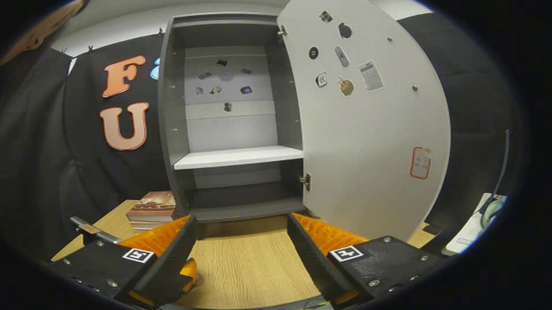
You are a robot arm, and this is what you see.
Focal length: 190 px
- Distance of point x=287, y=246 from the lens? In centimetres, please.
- About 51.4 cm.
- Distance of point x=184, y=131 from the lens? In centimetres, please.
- About 62.8 cm.
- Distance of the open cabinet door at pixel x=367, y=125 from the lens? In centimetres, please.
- About 28.2 cm.
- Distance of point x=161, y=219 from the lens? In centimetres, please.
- About 49.3 cm.
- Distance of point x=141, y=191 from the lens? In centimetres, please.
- About 78.2 cm.
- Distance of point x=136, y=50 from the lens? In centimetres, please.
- About 69.3 cm.
